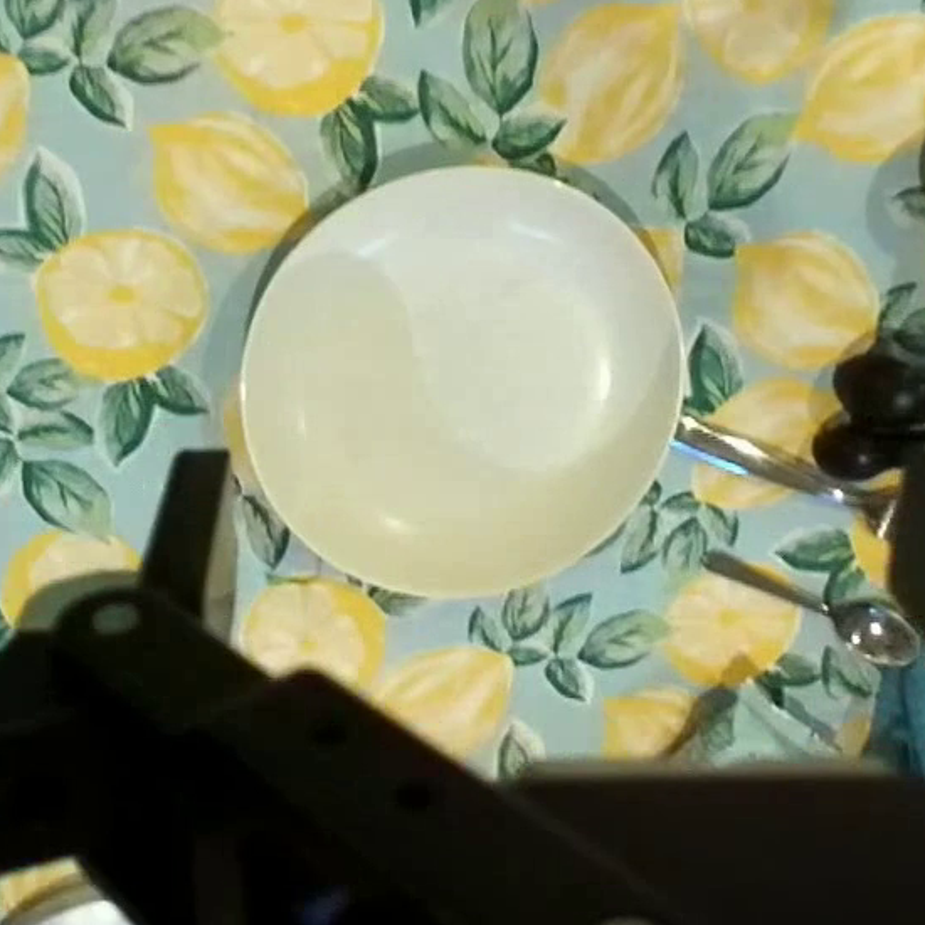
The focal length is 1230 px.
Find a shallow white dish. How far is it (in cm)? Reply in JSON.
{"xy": [461, 352], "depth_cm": 60.8}
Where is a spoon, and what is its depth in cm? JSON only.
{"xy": [880, 641], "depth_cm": 67.7}
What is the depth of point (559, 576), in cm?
65.4
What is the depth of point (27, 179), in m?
0.569
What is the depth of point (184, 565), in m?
0.127
